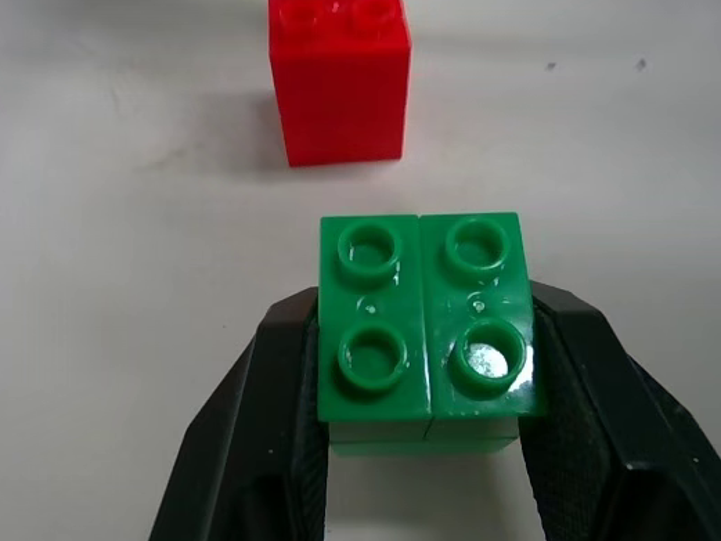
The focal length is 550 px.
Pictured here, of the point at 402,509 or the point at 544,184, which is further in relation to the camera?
the point at 544,184

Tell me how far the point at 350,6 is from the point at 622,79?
0.089 m

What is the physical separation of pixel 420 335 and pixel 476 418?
0.014m

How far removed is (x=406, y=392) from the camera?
0.074 metres

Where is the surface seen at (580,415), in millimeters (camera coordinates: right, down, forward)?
(26, 17, 64)

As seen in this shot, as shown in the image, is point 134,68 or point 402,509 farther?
point 134,68

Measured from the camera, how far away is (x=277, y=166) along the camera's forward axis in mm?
147

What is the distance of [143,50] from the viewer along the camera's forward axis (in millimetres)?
169

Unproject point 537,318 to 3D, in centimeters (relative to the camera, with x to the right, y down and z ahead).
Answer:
(2.6, 0.7, 7.9)

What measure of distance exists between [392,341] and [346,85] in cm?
7.1

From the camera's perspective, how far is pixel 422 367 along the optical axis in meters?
0.075

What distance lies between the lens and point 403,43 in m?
0.116

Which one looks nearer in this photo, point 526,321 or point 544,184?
point 526,321

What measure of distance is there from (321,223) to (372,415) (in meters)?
0.031

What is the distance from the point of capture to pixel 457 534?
0.090 m

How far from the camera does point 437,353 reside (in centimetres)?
7.6

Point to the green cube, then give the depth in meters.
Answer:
(432,314), 0.079 meters

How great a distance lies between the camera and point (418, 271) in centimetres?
8.2
